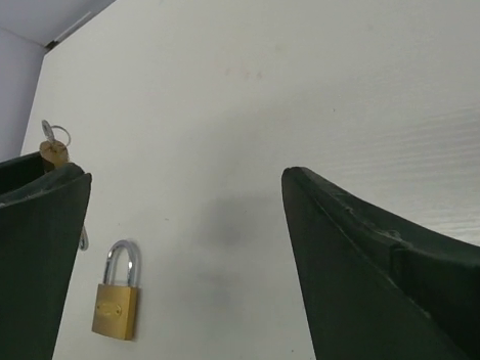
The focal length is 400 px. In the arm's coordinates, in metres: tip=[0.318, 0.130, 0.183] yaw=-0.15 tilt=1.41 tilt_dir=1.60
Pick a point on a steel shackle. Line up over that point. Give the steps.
Steel shackle: at (126, 244)
Spot straight below the gripper: (389, 235)
Error right in the image ≈ -0.293 m
Error up in the image ≈ 0.027 m, after correcting for the viewing angle (in raw pixels, the point is below the landing spot)
Image right, in the arm's axes = (cos(yaw), sin(yaw)) = (cos(-0.15), sin(-0.15)) = (0.989, -0.149)
Image up, in the arm's axes = (-sin(yaw), cos(yaw)) = (0.149, 0.989)
Move = error right × image right + error up × image up = -0.293 × (0.989, -0.149) + 0.027 × (0.149, 0.989) = (-0.286, 0.070) m
New position = tip + move = (0.318, 0.130) + (-0.286, 0.070) = (0.032, 0.200) m
Length of the move = √((-0.286)² + 0.070²) = 0.294 m
Lined up before the move (within 0.02 m)? 0.294 ≥ 0.02, so no
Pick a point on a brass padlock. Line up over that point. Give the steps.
Brass padlock: at (115, 313)
Spot straight below the gripper: (389, 235)
Error right in the image ≈ -0.288 m
Error up in the image ≈ -0.044 m
Image right, in the arm's axes = (cos(yaw), sin(yaw)) = (cos(-0.15), sin(-0.15)) = (0.989, -0.149)
Image up, in the arm's axes = (-sin(yaw), cos(yaw)) = (0.149, 0.989)
Move = error right × image right + error up × image up = -0.288 × (0.989, -0.149) + (-0.044) × (0.149, 0.989) = (-0.291, -0.001) m
New position = tip + move = (0.318, 0.130) + (-0.291, -0.001) = (0.027, 0.129) m
Length of the move = √((-0.291)² + (-0.001)²) = 0.291 m
Lined up before the move (within 0.02 m)? 0.291 ≥ 0.02, so no
